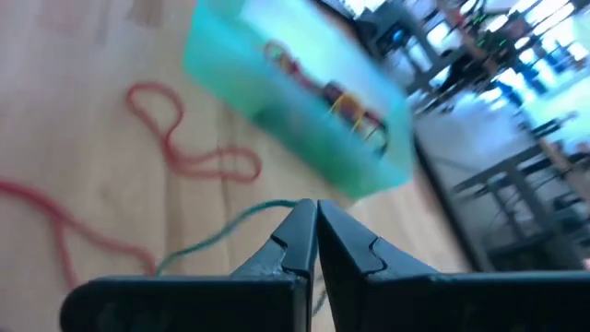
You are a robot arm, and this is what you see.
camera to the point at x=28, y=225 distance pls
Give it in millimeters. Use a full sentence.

From where the picture was taken, the point at x=28, y=225 is about 149 mm away.

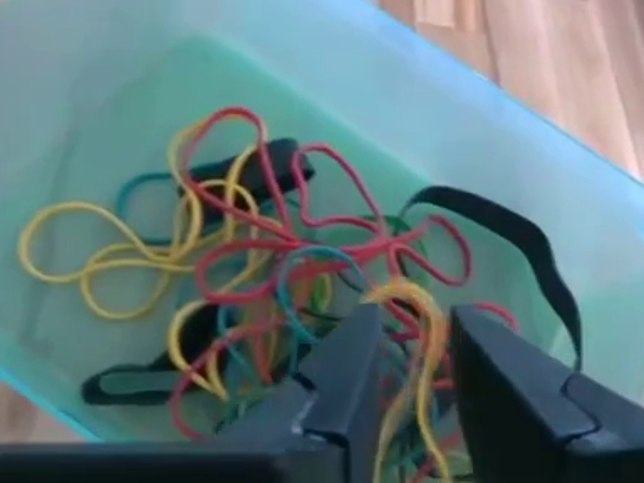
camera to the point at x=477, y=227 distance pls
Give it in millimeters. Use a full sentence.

From where the picture was taken, the point at x=477, y=227 is about 263 mm away.

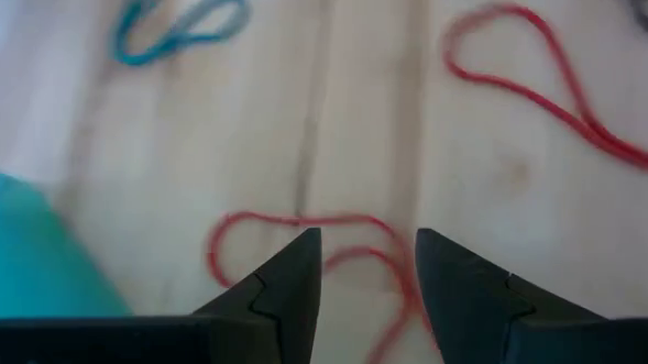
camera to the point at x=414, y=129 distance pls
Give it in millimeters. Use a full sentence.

From where the picture was taken, the point at x=414, y=129 is about 136 mm away.

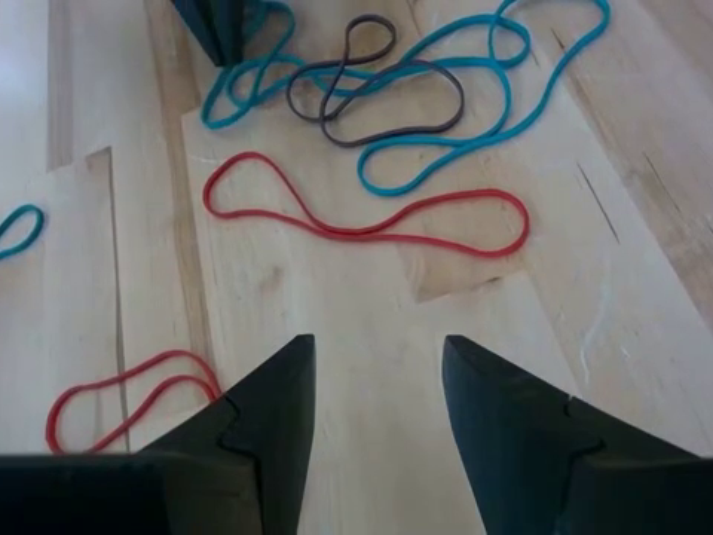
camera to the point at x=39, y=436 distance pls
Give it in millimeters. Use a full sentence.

From where the picture was taken, the point at x=39, y=436 is about 206 mm away.

